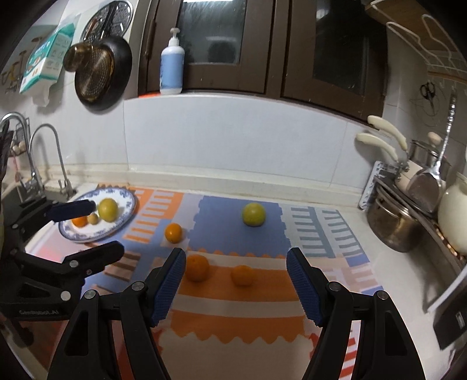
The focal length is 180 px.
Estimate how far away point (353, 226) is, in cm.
38.8
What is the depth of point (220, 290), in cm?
23.5
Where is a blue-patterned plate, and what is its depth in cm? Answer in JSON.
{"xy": [130, 202], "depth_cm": 37.4}
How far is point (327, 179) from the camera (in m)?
0.457
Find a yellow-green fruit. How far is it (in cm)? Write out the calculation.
Pixel: (253, 214)
Endpoints: (241, 214), (266, 214)
Size in the image = 266 - 241 = 25 px
Actual size: about 4.9 cm
Distance from the camera = focal length * actual size / size in the image = 180 * 4.9 / 25 = 35.3 cm
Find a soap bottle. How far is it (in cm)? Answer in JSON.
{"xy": [172, 67], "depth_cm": 32.0}
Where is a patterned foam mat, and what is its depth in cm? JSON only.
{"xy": [233, 310], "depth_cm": 21.0}
